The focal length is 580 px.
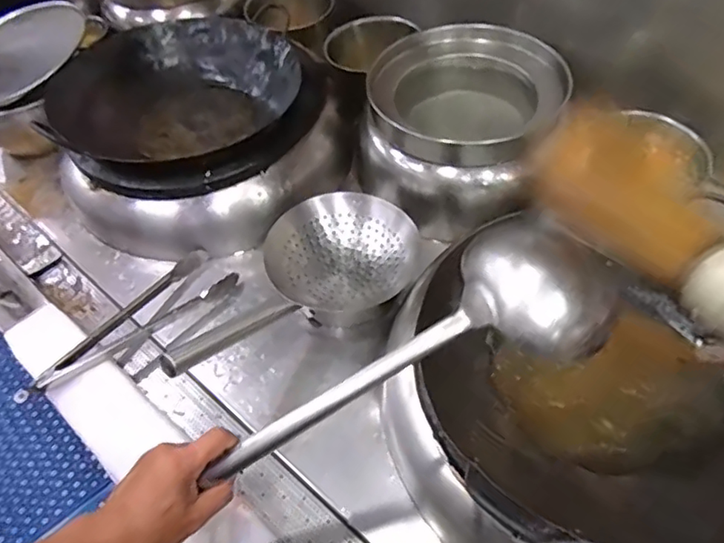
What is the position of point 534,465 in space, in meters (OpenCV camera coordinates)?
(0.197, 0.223, 0.676)

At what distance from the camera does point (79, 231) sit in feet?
3.480

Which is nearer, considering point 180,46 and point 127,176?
point 127,176

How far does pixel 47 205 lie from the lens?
3.584 ft

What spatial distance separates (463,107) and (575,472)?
25.11 inches

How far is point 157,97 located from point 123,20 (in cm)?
29.7

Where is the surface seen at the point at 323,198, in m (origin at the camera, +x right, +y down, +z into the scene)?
(-0.062, -0.117, 0.932)

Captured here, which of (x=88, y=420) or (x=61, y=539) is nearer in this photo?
(x=61, y=539)

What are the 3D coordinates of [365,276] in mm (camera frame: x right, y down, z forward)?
(5, 8, 922)

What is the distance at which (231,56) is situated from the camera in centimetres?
115.4

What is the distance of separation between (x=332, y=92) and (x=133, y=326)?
541mm

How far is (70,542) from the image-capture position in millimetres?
464

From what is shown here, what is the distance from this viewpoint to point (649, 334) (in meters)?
0.745

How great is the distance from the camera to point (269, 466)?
2.520 ft

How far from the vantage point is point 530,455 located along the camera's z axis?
2.238 feet

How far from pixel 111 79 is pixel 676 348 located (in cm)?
106.4

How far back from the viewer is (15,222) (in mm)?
1075

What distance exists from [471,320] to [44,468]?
1.554m

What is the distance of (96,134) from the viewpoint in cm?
98.2

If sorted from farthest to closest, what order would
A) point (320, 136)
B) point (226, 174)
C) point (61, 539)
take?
point (320, 136)
point (226, 174)
point (61, 539)

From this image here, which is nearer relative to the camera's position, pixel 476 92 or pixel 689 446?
pixel 689 446

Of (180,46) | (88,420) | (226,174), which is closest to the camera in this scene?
(88,420)

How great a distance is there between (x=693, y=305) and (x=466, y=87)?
0.701 m
